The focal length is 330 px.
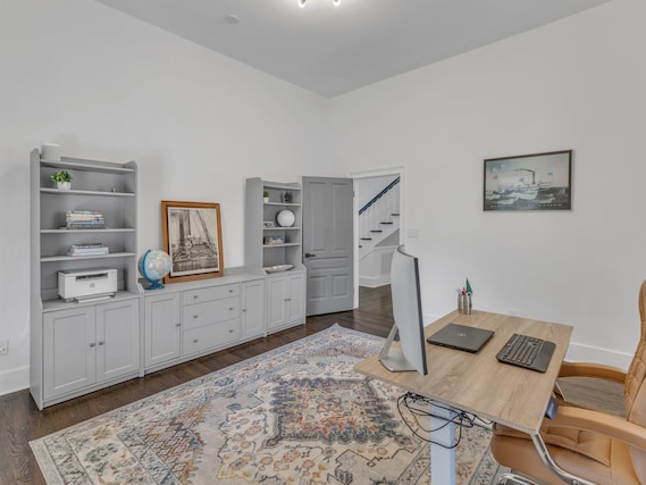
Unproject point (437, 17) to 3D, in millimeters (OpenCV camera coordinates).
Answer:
(1185, -2326, 3444)

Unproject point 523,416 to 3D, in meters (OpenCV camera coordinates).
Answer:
(0.66, 0.57, 1.09)

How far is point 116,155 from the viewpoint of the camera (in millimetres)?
3349

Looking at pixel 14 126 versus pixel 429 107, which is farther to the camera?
pixel 429 107

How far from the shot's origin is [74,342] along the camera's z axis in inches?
106

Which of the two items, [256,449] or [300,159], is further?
[300,159]

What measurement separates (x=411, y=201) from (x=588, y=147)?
2003 millimetres

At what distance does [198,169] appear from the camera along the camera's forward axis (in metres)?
4.01

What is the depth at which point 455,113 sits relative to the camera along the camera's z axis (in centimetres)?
427

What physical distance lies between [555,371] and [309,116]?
16.2 ft

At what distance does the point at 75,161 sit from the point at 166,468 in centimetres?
259

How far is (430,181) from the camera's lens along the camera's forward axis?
14.8 feet

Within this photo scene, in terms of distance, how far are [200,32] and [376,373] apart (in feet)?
13.2

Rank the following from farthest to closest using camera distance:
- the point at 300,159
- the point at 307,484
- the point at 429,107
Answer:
1. the point at 300,159
2. the point at 429,107
3. the point at 307,484

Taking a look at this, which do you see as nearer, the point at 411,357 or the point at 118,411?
the point at 411,357

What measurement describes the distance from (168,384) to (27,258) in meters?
1.63

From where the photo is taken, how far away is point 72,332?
268 centimetres

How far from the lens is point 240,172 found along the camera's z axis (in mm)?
4466

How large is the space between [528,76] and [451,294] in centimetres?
268

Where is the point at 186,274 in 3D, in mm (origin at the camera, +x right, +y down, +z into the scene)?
(-1556, 361, 3809)

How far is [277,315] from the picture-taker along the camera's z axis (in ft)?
14.2

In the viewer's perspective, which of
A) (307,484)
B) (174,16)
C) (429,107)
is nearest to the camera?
(307,484)

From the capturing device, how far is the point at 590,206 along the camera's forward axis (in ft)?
11.0
